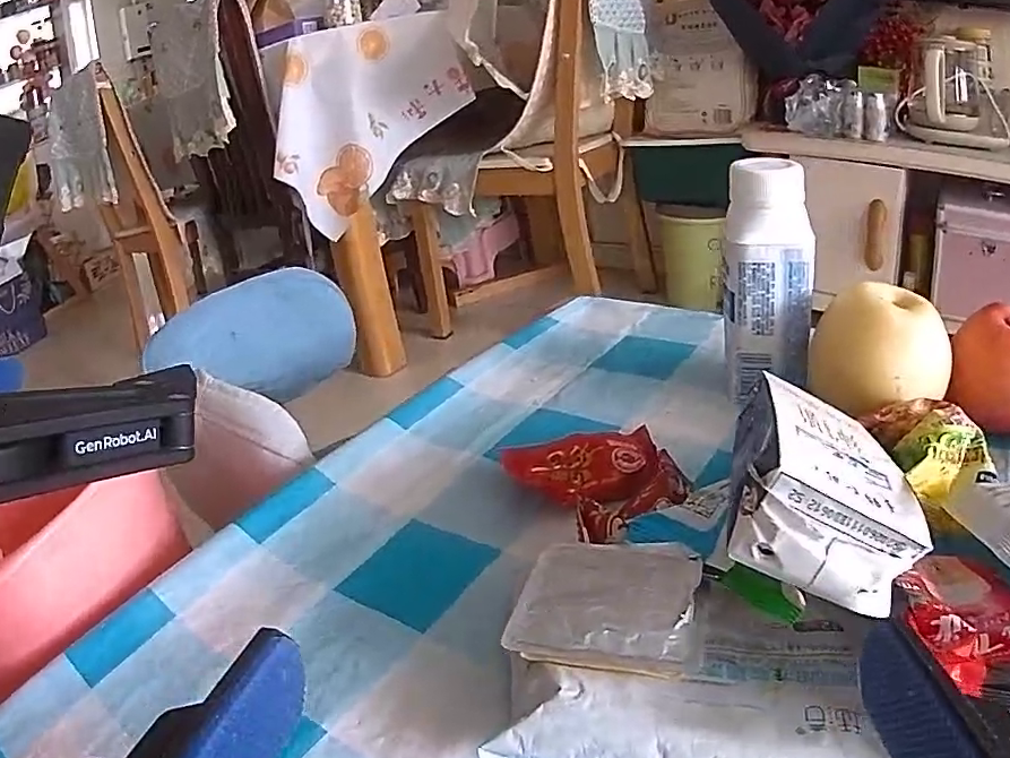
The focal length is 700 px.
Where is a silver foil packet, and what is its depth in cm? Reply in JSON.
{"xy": [609, 610], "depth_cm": 21.9}
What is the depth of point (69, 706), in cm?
22.4
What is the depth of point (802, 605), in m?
0.214
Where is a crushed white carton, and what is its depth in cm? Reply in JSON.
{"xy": [829, 502], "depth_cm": 18.2}
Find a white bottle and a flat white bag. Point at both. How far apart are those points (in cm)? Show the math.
White bottle: at (769, 265), depth ≈ 34.2 cm
Flat white bag: at (705, 717), depth ≈ 19.6 cm
Offset across the image ≈ 18.4 cm
Depth offset = 34.2 - 19.6 = 14.6 cm
Distance = sqrt(offset across the image^2 + depth offset^2) = sqrt(18.4^2 + 14.6^2) = 23.5 cm
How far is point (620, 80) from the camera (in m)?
1.268
